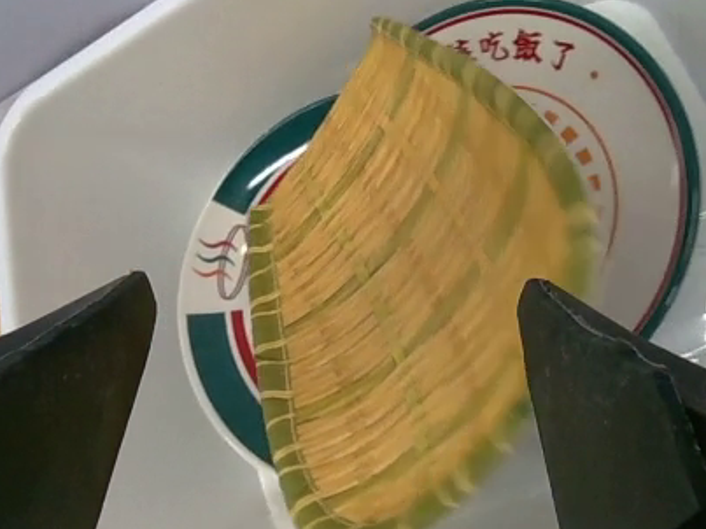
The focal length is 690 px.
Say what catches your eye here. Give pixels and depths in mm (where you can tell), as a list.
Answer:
- white plastic bin (153, 84): 349 mm
- squarish woven yellow plate (416, 298)

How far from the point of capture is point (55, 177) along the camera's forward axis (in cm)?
36.0

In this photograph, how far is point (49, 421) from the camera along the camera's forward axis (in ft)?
0.348

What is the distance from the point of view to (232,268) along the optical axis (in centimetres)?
36.3

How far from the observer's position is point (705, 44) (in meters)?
0.296

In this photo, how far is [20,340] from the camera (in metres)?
0.106

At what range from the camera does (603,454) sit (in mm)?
102

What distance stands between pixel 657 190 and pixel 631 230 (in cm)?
2.0

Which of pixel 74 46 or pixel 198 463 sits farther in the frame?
pixel 74 46

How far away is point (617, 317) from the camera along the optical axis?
0.944 feet

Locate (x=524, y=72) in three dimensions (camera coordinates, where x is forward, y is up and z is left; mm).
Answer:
(318, 91, -81)

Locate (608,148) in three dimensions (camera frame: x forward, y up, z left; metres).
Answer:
(0.294, 0.051, -0.112)

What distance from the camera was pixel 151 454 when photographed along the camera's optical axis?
0.353 metres

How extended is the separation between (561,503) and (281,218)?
0.747ft

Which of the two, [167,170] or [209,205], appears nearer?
[209,205]

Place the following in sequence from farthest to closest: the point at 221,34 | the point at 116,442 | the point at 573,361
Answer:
the point at 221,34 → the point at 116,442 → the point at 573,361

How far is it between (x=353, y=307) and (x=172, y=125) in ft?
0.557

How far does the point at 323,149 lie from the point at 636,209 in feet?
0.463
